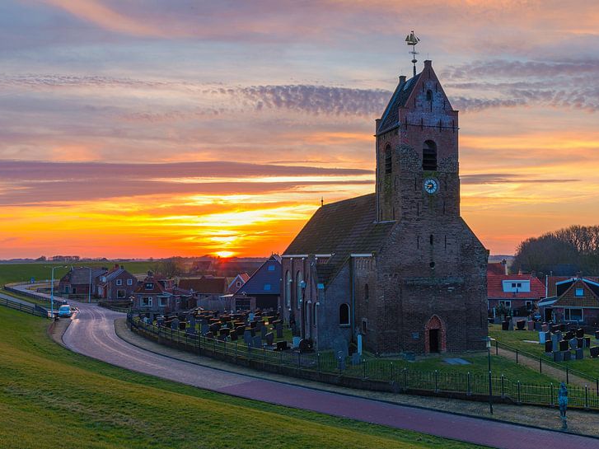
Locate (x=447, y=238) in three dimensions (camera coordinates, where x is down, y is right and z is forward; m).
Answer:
(1.07, 11.35, 43.55)

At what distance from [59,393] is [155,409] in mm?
4405

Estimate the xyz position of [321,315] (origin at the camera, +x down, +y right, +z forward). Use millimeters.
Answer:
(7276, 1789, 45633)

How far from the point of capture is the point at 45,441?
57.0 feet

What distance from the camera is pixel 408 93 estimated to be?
147ft

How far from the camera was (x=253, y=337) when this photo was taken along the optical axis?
5089 cm

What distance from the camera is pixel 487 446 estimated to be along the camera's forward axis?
928 inches

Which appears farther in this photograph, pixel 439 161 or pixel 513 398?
pixel 439 161

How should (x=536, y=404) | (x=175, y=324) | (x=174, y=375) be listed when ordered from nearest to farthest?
(x=536, y=404)
(x=174, y=375)
(x=175, y=324)

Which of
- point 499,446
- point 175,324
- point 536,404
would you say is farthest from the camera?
point 175,324

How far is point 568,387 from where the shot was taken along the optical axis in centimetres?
3216

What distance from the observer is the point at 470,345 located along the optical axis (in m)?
43.2

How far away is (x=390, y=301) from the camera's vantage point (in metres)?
41.9

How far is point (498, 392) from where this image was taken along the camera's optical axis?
31.7m

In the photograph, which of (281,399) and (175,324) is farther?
(175,324)

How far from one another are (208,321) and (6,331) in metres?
22.0

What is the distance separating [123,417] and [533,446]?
1670 centimetres

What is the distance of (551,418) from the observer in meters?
27.8

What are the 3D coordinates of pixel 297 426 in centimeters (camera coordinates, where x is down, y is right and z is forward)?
(826, -7, 2325)

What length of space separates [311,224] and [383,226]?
2113cm

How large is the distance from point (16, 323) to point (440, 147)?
46666 millimetres

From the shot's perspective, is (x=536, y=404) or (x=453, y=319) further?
(x=453, y=319)

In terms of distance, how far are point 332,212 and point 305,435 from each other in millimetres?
41510
